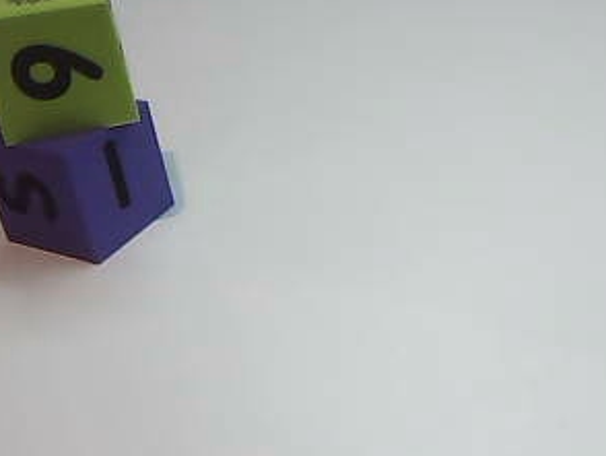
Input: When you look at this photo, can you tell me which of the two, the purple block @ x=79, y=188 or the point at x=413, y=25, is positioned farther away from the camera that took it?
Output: The point at x=413, y=25
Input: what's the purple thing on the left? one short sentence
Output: It's a block with black markings on its faces.
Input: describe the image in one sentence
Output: Two blocks with black markings, a green one resting on a purple one, sit at the left edge of the view on an otherwise empty white surface.
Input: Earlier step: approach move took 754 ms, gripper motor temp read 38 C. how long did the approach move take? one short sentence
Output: The approach move took 754 ms.
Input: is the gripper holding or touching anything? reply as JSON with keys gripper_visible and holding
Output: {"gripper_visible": false, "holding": null}
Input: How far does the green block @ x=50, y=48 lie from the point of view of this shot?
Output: 374mm
